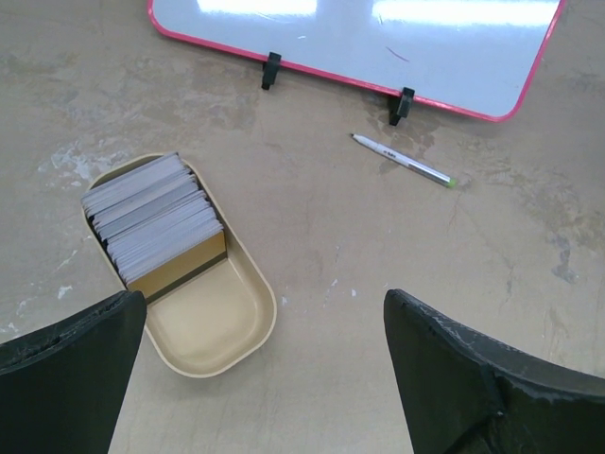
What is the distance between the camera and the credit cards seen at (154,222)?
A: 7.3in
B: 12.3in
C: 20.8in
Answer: B
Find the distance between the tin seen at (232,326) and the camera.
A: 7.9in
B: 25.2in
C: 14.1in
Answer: C
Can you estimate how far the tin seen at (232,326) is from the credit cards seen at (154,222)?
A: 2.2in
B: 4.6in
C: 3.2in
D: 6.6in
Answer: B
